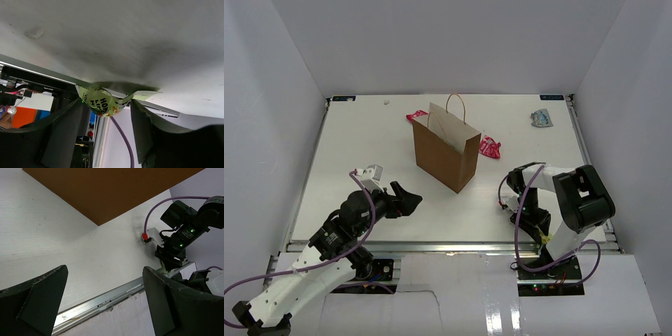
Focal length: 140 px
the camera and the yellow-green packet at (101, 101) more than 6.9 cm apart? Return a boolean.
True
Is the point at (170, 108) nearer the camera than the point at (45, 46), or is it the reverse? Tell me briefly.
the point at (45, 46)
Depth of the point at (20, 55) from the viewer? Tell me briefly.
About 8.4 cm.
